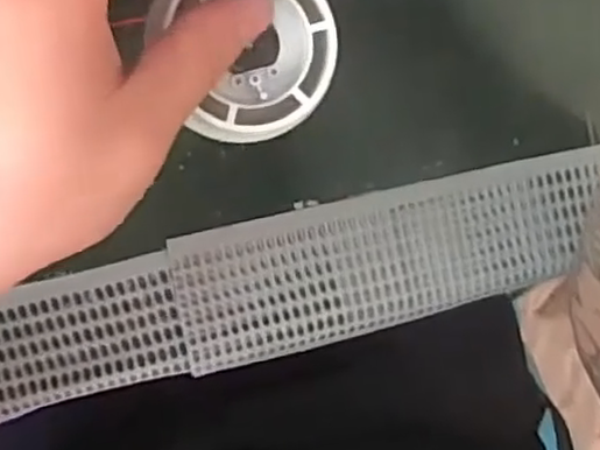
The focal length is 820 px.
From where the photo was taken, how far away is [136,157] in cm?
21.9

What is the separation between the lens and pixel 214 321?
35.2 centimetres

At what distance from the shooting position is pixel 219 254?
34.5 cm

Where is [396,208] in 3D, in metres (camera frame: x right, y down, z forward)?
(0.042, -0.008, 0.354)

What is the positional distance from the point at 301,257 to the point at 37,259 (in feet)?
0.501

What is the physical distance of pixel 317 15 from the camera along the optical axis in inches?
9.96

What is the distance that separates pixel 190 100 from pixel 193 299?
136 millimetres

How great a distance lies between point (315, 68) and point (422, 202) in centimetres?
11.6

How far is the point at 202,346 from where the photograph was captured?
35.1cm

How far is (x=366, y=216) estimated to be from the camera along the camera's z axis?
0.353 m

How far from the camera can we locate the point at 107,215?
223 mm

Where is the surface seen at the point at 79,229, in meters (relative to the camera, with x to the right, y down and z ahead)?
(-0.059, 0.001, 0.219)

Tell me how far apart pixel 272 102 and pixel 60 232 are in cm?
7.9

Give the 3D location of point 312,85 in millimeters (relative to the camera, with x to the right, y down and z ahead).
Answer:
(4, -44, 256)

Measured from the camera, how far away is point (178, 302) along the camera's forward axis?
0.345 metres

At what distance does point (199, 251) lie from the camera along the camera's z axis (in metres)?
0.343
